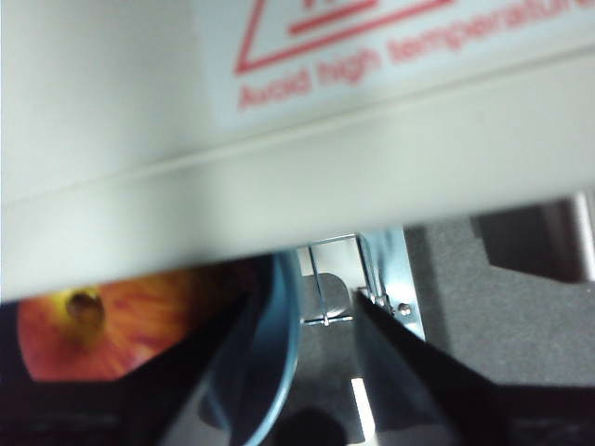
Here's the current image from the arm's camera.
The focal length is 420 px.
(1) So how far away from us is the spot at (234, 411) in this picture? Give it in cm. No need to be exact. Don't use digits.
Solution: Eleven centimetres.
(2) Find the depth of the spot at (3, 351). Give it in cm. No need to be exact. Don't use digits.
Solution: Fifteen centimetres.
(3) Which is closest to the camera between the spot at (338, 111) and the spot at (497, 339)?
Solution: The spot at (338, 111).
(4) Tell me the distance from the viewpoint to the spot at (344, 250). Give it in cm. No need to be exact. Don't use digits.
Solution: Twenty-six centimetres.
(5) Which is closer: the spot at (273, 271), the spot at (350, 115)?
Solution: The spot at (350, 115).
